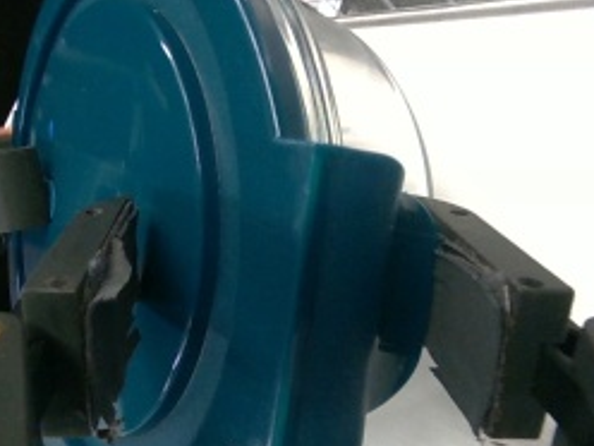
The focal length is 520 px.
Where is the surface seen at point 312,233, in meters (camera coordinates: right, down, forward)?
(0.002, 0.001, 0.075)

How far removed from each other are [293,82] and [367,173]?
1.9 cm

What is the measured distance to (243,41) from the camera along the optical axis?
83 mm

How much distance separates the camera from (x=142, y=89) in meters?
0.11

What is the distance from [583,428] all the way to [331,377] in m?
0.03

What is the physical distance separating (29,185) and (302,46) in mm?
100

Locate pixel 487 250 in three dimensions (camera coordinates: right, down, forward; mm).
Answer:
(29, 4, 85)

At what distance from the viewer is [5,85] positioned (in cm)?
104.9

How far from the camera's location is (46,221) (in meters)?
0.15

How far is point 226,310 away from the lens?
0.290 feet

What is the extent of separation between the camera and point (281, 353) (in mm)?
79

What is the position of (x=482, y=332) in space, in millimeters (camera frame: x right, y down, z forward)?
(26, 15, 79)

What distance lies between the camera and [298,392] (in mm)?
79

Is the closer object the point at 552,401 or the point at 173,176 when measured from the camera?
the point at 552,401

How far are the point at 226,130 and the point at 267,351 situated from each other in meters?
0.04

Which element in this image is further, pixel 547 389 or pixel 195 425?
pixel 195 425

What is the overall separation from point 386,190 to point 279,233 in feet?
0.06

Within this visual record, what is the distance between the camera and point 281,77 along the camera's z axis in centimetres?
8.1

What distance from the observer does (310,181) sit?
2.90 inches

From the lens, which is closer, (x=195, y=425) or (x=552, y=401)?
(x=552, y=401)
